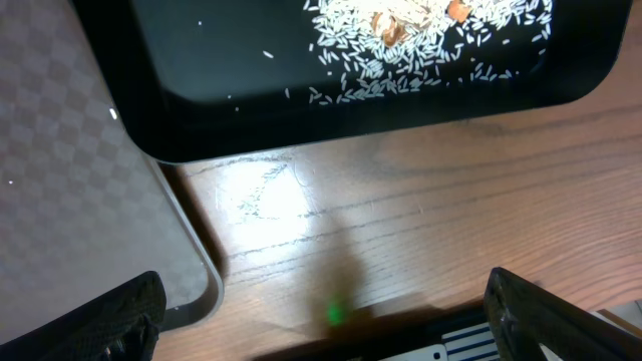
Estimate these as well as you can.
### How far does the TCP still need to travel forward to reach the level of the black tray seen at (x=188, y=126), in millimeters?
136mm from the fingertips.

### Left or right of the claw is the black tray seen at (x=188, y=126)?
My answer: left.

